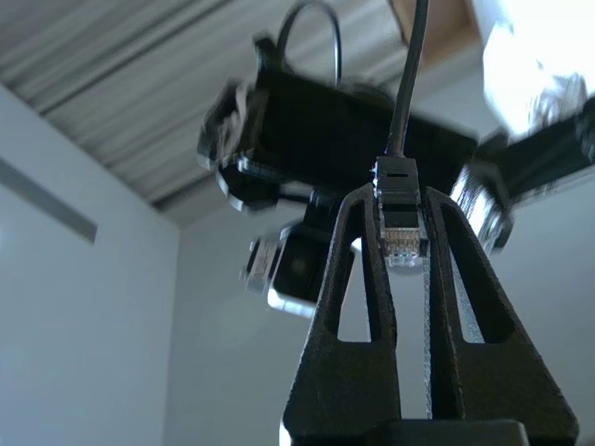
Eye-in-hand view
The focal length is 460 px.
Prompt: Would pixel (31, 345) be farther from the viewpoint than the connector seen at (399, 234)?
Response: yep

Prompt: Give the depth of pixel (580, 330) relative to the camera. Reply in plain English.
Response: The depth of pixel (580, 330) is 1.39 metres.

Prompt: Where along the depth axis is pixel (70, 98), counting from the camera? Reply in plain English.
Response: The distance from the camera to pixel (70, 98) comes out to 2.17 metres.

Prompt: Estimate the camera's range to pixel (160, 18). Reply in plain English.
Response: Measured from the camera, pixel (160, 18) is 1.99 metres away.

Prompt: Tell me the distance from the viewpoint to pixel (28, 341). Reply in plain English.
Response: Along the camera's viewing axis, pixel (28, 341) is 1.65 metres out.

Prompt: Give me the depth of pixel (591, 232). Reply in plain English.
Response: Pixel (591, 232) has a depth from the camera of 1.54 metres.

Prompt: camera to pixel (84, 10) distance pls
Reply in plain English.
Response: The camera sees pixel (84, 10) at a depth of 1.95 metres.

